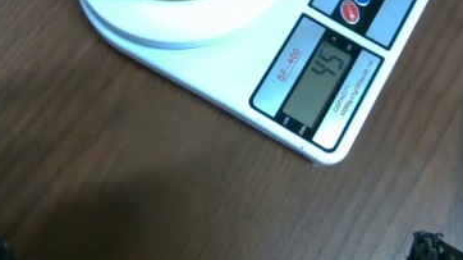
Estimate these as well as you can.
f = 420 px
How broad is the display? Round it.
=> About 2cm.
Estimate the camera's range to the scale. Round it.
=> About 25cm.
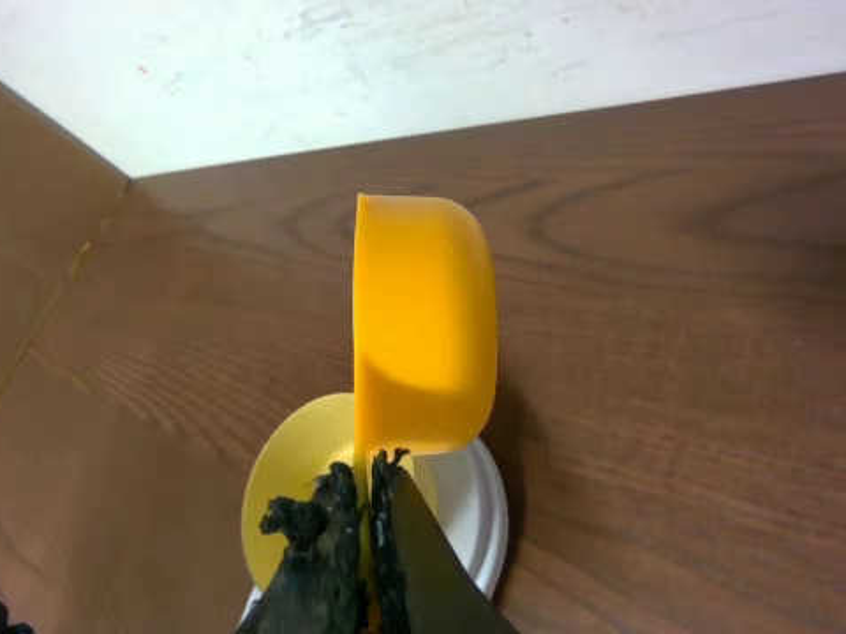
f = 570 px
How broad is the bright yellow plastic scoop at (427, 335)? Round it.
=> About 3cm.
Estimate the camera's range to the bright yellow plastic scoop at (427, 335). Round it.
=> About 10cm.
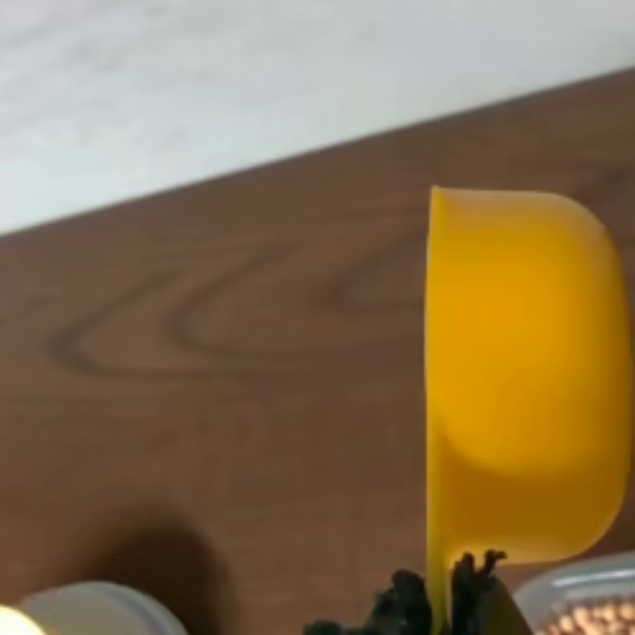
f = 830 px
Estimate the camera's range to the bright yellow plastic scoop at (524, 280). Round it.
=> About 10cm.
